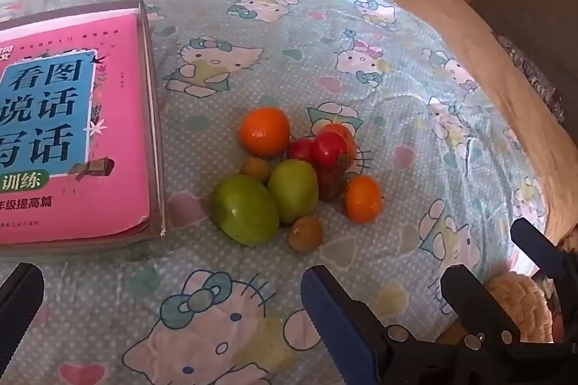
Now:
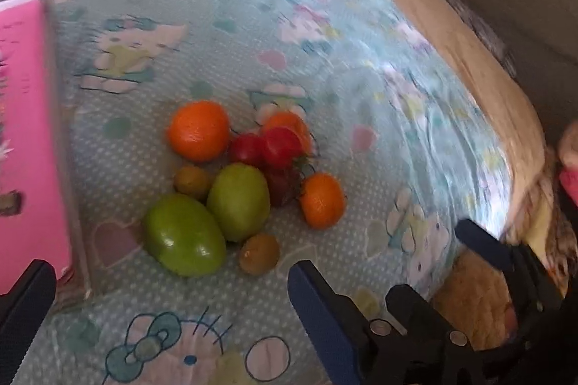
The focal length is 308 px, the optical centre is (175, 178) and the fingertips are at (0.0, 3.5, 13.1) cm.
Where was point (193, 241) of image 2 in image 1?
[252, 215]
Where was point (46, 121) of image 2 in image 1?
[139, 110]
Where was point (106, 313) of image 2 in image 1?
[170, 265]
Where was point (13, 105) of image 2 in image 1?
[109, 94]
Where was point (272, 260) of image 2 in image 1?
[316, 243]
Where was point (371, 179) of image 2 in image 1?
[409, 190]
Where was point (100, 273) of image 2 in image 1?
[170, 233]
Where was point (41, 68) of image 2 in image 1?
[136, 69]
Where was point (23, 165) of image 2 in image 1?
[114, 140]
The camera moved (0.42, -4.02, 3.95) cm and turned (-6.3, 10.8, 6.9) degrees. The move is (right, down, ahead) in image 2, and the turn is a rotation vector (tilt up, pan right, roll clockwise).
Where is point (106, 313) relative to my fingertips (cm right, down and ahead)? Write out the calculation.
In image 1: (170, 265)
Lens distortion: too large to triangulate
Depth by eye ≈ 16.5 cm
Right of the camera ≈ -4.0 cm
Down from the camera ≈ 7.9 cm
From the fingertips = (right, down, depth) − fingertips = (-4.0, 7.9, 16.5) − (0.0, 3.5, 13.1) = (-4.0, 4.4, 3.4) cm
Would the fingertips close on that exact spot? no
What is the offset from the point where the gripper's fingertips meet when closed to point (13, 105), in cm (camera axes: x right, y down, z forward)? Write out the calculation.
In image 1: (109, 94)
Lens distortion: too large to triangulate
Depth by eye ≈ 21.1 cm
Right of the camera ≈ -12.6 cm
Down from the camera ≈ -5.6 cm
From the fingertips = (right, down, depth) − fingertips = (-12.6, -5.6, 21.1) − (0.0, 3.5, 13.1) = (-12.6, -9.1, 8.0) cm
Would the fingertips close on that exact spot? no
